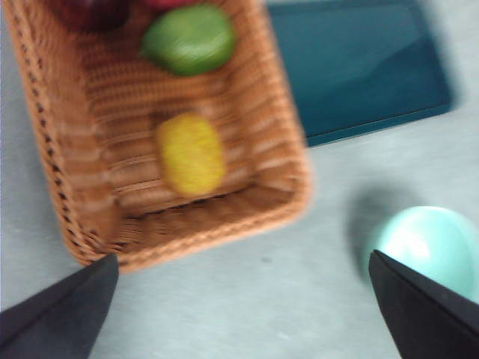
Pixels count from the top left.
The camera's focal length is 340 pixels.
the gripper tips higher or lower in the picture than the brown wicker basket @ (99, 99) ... lower
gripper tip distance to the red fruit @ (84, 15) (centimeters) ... 25.3
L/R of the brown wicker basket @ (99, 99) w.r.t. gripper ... left
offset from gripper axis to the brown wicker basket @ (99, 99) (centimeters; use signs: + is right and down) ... [-13.0, -3.3]
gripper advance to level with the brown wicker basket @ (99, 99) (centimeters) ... 20.2
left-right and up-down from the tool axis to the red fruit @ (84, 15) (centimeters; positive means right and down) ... [-12.9, -9.9]
